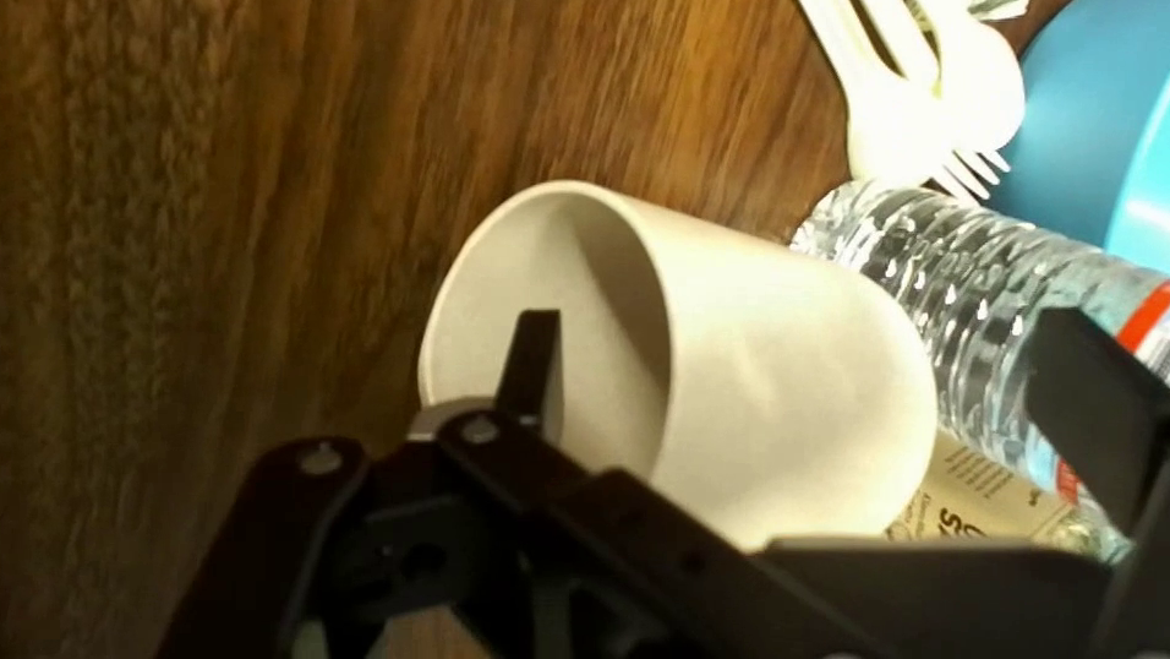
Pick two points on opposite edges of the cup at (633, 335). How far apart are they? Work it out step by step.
True span ≈ 11.2 cm
Edges: (458, 255), (925, 468)
Span in pixels = √((925 - 458)² + (468 - 255)²) = 513 px
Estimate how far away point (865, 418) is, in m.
0.18
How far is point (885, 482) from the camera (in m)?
0.18
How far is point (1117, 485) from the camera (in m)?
0.13
